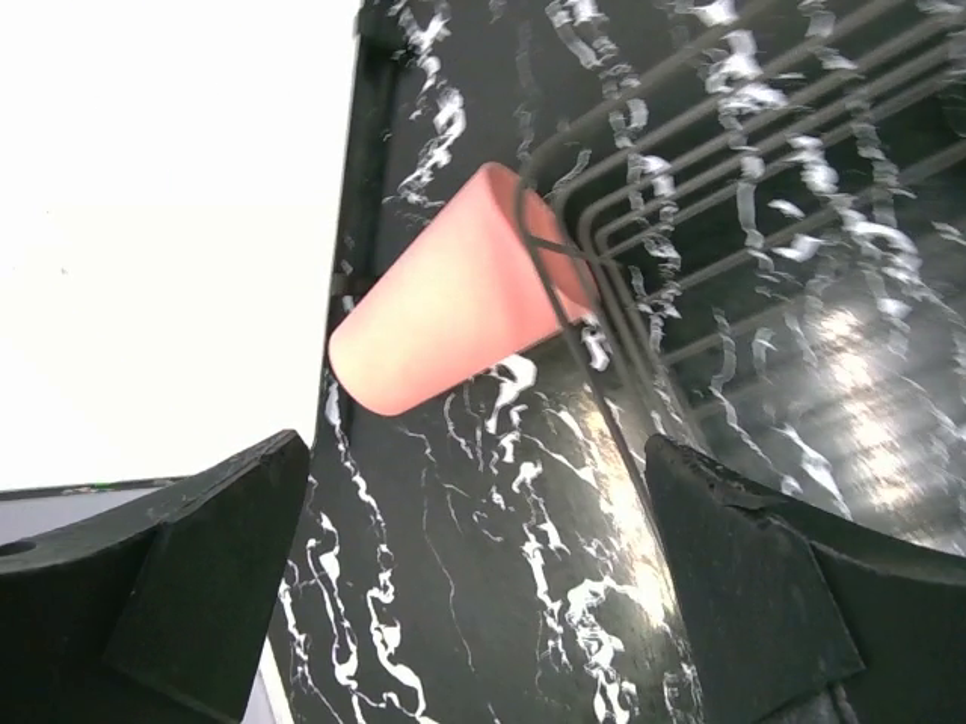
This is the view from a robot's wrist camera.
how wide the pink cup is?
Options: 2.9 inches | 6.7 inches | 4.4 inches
2.9 inches
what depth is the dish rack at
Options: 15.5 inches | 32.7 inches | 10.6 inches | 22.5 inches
10.6 inches
